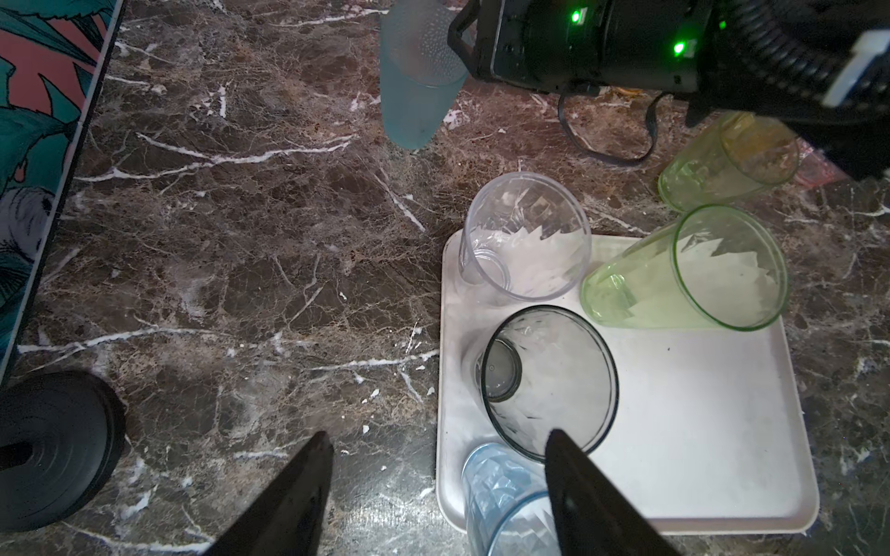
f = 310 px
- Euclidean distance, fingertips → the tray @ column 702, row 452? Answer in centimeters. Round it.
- Approx. 37 cm
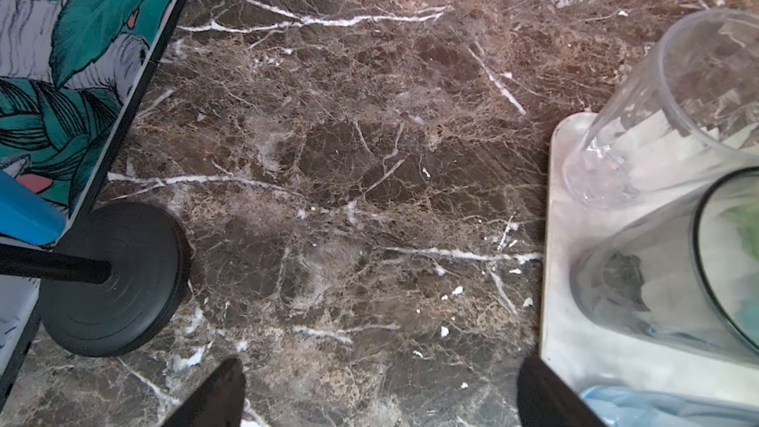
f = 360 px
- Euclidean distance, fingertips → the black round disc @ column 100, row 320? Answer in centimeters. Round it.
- Approx. 28 cm
